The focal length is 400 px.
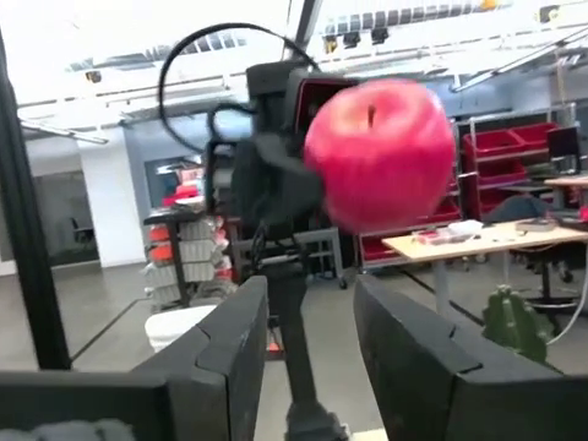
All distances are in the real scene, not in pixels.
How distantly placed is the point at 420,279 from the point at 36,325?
4.24 meters

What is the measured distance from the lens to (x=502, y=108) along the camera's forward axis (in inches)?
209.31

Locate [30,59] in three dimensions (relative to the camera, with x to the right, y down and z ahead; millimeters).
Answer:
(-2575, -1572, 3692)

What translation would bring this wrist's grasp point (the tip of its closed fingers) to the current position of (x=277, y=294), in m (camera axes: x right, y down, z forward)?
(-0.032, 0.101, 0.533)

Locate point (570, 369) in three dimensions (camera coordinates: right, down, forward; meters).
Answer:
(1.627, 0.879, 2.410)

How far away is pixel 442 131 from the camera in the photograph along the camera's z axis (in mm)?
209

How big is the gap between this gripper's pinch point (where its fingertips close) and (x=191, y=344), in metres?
0.05

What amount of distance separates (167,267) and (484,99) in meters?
4.70

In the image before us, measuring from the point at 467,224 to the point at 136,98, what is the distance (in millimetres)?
4206

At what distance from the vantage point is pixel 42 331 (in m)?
0.54

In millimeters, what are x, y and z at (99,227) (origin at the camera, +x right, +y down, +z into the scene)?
(-2879, 99, 5688)

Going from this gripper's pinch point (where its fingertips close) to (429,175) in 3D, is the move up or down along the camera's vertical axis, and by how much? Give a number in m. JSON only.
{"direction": "up", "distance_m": 0.042}

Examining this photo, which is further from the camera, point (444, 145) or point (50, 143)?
point (50, 143)

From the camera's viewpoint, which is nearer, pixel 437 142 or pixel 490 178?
pixel 437 142

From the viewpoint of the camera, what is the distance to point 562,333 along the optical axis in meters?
2.80

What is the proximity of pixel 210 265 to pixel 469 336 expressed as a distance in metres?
2.65

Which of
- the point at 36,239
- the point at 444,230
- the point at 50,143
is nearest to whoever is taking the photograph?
the point at 36,239

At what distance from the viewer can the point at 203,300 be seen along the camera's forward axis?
2.71 meters

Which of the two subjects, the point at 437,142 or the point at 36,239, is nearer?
the point at 437,142

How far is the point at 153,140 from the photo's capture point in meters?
5.53

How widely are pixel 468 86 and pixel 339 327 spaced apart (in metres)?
3.69

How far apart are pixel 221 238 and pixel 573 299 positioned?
2.70 metres

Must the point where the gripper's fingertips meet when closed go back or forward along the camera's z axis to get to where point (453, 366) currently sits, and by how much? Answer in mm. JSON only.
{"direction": "back", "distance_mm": 49}

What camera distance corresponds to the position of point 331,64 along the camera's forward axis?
4968 millimetres

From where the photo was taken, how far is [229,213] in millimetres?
284

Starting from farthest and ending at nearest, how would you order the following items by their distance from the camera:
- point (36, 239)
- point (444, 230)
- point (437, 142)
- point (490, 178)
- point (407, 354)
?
point (490, 178)
point (444, 230)
point (36, 239)
point (437, 142)
point (407, 354)

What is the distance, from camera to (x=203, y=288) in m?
2.81
